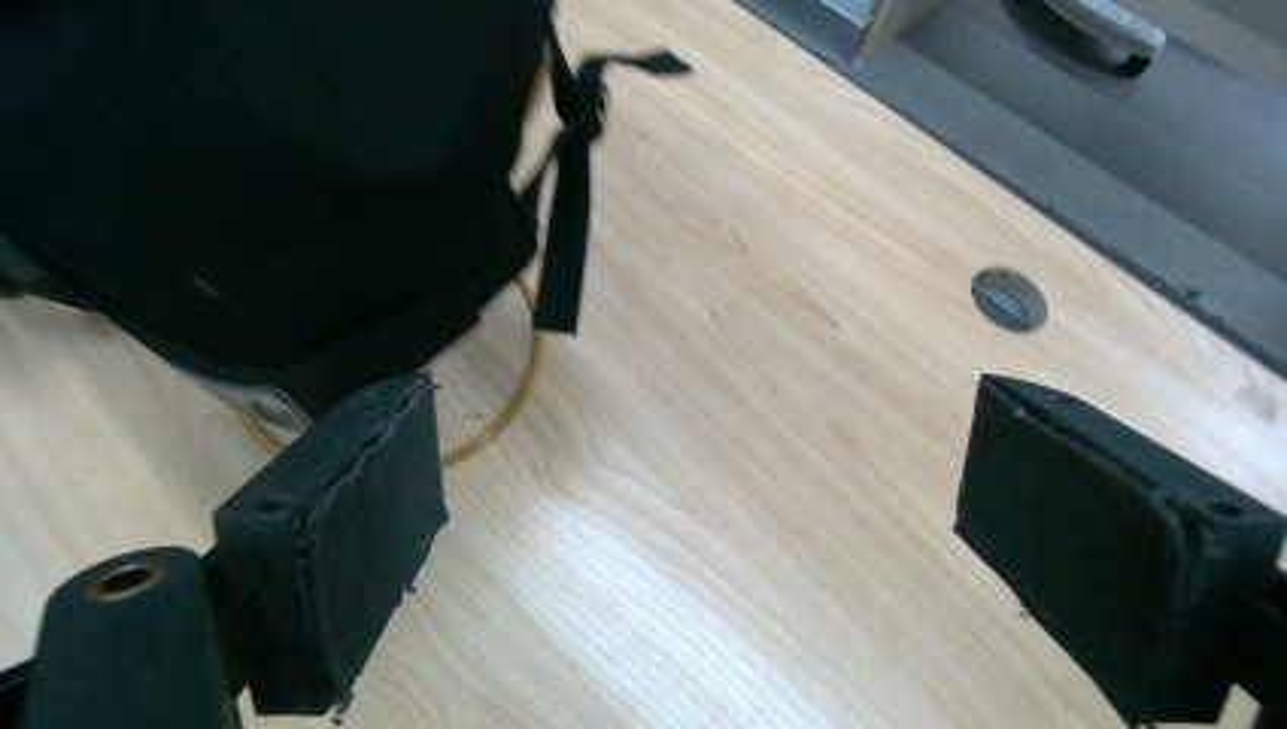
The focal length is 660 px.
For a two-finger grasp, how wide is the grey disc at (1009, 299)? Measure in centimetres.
About 4.6 centimetres.
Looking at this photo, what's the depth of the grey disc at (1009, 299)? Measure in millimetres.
That's 414 millimetres.
